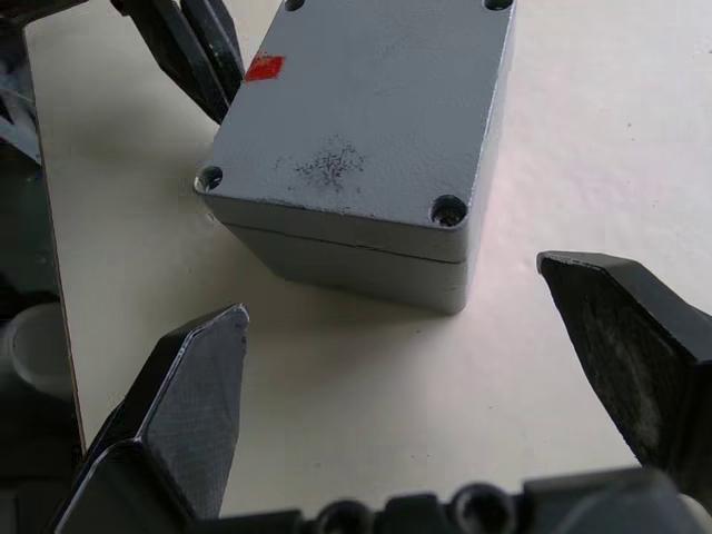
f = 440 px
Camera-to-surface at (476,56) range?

11.6 cm

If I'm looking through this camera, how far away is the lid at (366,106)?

11.6 cm

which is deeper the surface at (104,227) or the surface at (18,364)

The surface at (18,364)

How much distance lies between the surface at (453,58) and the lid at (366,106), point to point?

2.7 cm

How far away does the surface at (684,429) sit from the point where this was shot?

6.2 cm

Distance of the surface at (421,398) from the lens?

14.4 cm

